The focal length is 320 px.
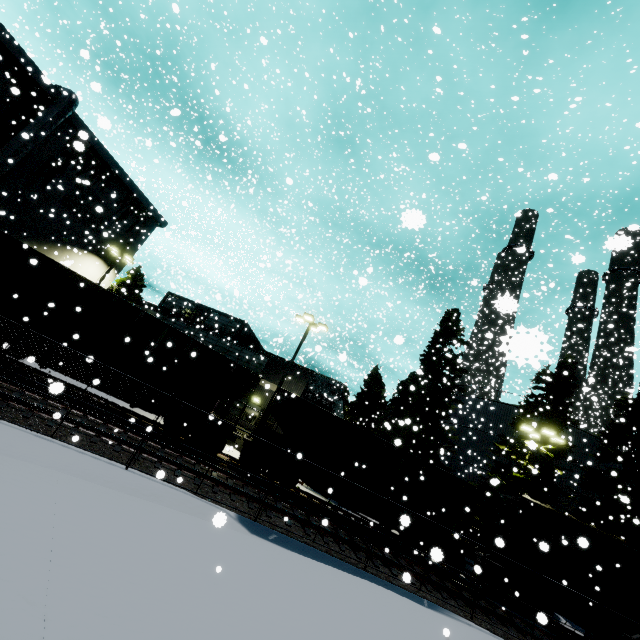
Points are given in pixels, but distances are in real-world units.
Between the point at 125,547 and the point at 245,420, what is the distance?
20853 mm

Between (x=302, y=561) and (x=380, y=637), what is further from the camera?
(x=302, y=561)

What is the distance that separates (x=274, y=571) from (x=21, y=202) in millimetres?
29535

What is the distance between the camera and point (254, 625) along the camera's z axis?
455cm

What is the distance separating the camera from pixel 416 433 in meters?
28.0

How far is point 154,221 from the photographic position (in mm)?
32406

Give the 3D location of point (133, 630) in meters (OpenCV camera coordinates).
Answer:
(-2.01, 3.35, 3.45)

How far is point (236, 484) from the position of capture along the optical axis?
12609 mm

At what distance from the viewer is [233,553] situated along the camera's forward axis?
647 centimetres

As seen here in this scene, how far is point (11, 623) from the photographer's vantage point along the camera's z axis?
287 cm

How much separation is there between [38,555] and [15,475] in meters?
2.26

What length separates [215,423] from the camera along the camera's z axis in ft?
48.3

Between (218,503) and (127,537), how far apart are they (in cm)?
491

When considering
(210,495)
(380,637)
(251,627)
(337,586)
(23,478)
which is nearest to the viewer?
(251,627)

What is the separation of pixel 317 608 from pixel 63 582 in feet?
14.4

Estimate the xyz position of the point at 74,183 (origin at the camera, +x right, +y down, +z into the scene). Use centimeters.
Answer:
(-1959, -1089, 2553)

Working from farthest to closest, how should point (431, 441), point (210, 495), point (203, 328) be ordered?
1. point (203, 328)
2. point (431, 441)
3. point (210, 495)

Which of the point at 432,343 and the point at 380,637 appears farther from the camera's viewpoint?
the point at 432,343

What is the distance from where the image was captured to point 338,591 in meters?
7.20

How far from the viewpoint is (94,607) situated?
3502mm

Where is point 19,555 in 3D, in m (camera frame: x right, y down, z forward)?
(-3.46, 2.71, 3.68)

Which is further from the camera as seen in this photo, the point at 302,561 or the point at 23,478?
the point at 302,561

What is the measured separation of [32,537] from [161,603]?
185 cm
